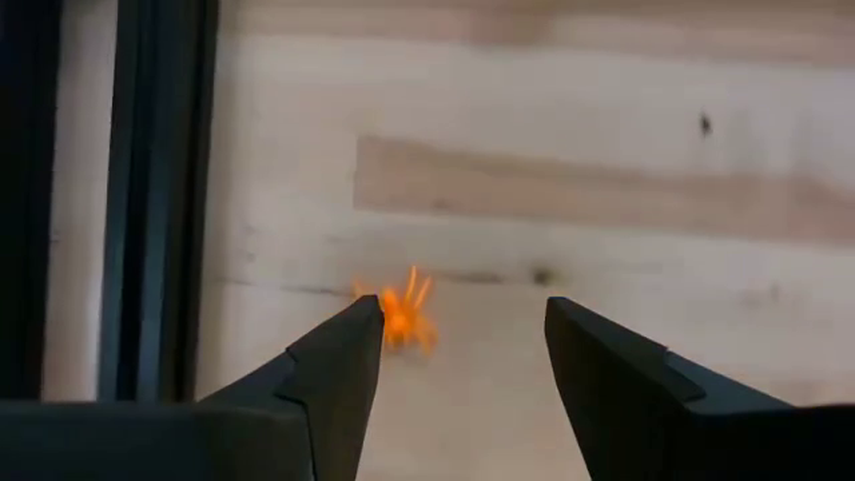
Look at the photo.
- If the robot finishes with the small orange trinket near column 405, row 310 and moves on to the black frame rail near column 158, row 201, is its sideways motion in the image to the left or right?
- Left
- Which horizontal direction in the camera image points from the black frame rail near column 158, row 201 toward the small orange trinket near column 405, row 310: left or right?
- Right
